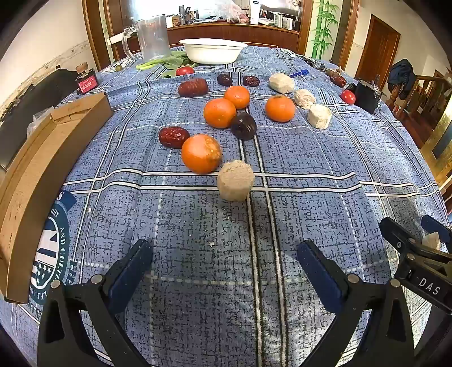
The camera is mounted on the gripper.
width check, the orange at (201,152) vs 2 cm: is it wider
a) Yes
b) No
a)
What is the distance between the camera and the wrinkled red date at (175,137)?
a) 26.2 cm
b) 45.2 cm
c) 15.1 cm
c)
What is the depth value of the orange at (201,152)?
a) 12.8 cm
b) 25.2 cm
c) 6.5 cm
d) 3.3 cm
a)
